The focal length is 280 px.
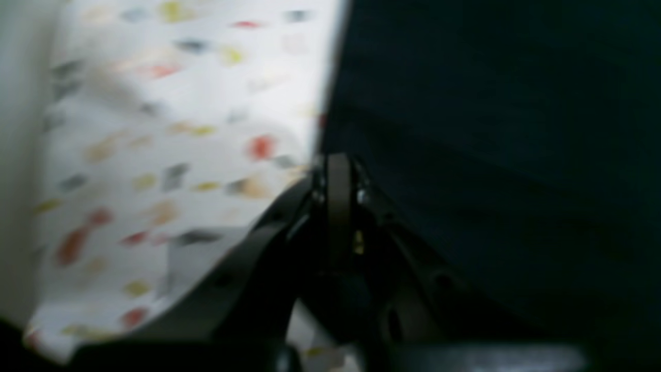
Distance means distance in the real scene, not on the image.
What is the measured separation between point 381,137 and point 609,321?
0.503ft

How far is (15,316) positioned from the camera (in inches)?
6.14

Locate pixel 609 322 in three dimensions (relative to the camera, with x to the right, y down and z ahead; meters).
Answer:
(0.143, 0.070, 0.144)

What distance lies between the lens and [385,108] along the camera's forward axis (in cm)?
14.8

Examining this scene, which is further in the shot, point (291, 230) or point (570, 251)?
point (570, 251)

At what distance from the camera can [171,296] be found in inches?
5.86

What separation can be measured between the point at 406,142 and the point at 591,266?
0.116 meters

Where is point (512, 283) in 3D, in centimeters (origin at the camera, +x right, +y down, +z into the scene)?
(9.2, 5.0, 14.6)

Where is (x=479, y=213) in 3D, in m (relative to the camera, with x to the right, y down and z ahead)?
(0.075, 0.013, 0.147)

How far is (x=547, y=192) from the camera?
145 millimetres

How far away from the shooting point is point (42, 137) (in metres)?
0.155

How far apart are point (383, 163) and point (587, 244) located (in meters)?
0.114

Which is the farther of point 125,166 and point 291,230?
point 125,166

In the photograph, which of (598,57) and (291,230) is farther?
(598,57)

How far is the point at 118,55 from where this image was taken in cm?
14.8

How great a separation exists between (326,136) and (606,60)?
14.9 cm

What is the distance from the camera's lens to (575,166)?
0.144m

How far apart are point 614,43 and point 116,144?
26.4 centimetres

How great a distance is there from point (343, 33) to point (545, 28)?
0.339 ft

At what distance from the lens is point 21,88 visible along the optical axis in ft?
0.509

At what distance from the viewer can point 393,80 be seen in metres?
0.147
